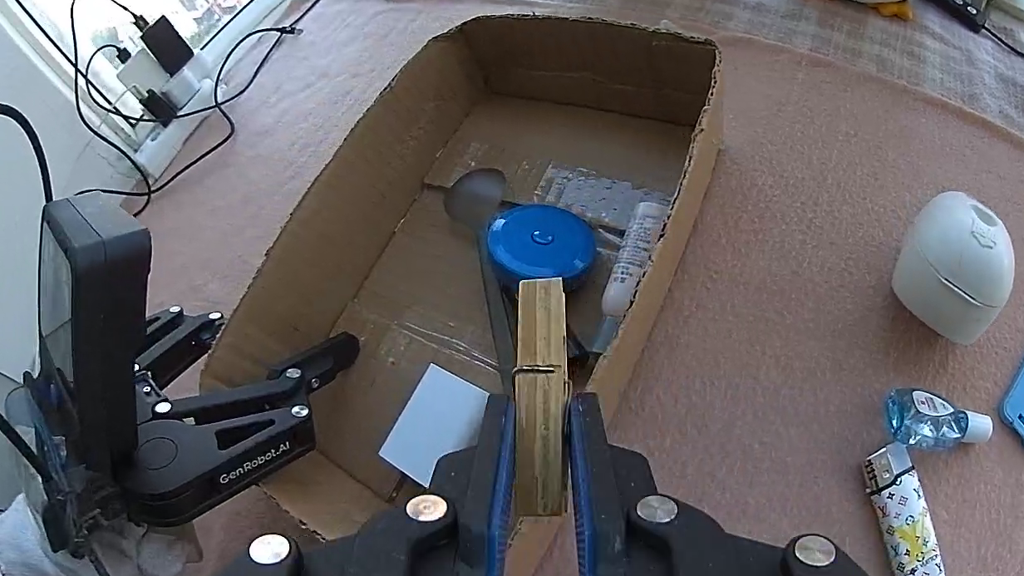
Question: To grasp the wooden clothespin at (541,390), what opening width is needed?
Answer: I'd say 1.3 centimetres.

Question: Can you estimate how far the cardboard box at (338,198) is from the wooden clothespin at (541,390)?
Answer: Around 18.3 centimetres.

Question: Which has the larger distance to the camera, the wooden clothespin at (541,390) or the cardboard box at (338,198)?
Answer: The cardboard box, I'd say.

